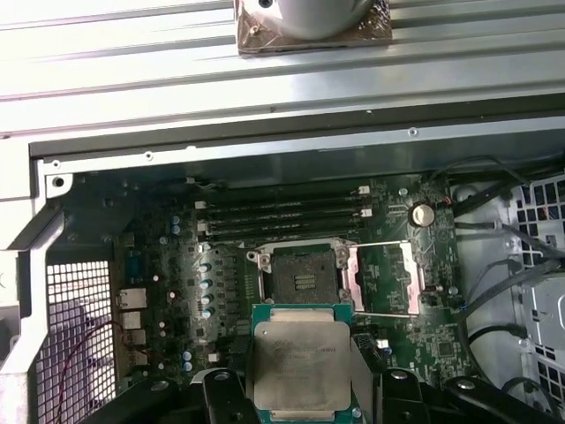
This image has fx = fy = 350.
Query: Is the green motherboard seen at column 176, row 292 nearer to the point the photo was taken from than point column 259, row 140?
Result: No
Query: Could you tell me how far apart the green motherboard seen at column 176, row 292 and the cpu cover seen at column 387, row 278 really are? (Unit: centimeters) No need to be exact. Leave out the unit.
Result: 19
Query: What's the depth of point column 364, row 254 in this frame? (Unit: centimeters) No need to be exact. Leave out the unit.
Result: 32
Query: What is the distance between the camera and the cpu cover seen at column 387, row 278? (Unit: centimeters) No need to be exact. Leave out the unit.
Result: 32
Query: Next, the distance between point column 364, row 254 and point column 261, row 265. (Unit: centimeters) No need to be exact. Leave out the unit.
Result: 9
